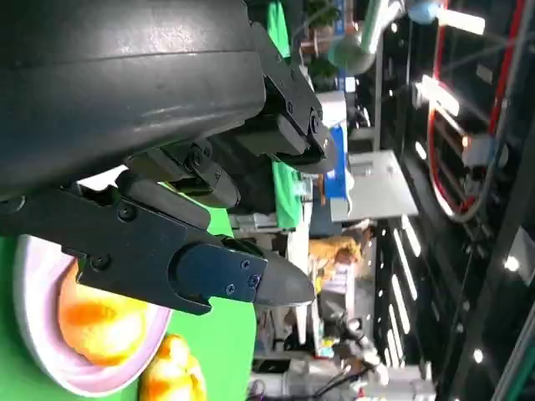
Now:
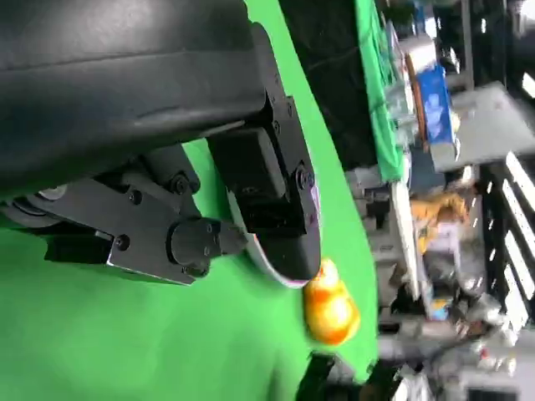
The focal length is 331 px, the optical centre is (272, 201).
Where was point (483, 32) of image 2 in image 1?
[390, 98]
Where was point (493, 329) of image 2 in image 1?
[370, 369]
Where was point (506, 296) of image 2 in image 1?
[388, 332]
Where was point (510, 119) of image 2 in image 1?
[397, 184]
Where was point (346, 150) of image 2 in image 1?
[247, 195]
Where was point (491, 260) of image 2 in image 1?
[379, 297]
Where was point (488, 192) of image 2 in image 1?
[382, 235]
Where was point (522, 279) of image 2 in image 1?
[401, 317]
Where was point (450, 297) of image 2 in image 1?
[338, 337]
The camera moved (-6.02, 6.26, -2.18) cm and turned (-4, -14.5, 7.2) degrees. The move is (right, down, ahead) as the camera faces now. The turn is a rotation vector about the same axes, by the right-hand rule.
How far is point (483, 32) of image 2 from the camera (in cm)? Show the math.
Same point in image 1: (390, 98)
Lens distortion: small
With the camera's turn undone = (390, 98) rotated by (4, 14.5, -7.2) degrees = (483, 34)
Parallax in y = 34 - 32 = 2 px, too small to triangulate
Depth by eye: about 526.3 cm
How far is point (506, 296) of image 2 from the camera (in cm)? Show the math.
Same point in image 1: (388, 332)
Lens distortion: small
With the camera's turn undone = (388, 332) rotated by (4, 14.5, -7.2) degrees = (506, 299)
Parallax in y = 299 - 296 = 3 px, too small to triangulate
Depth by eye: about 497.9 cm
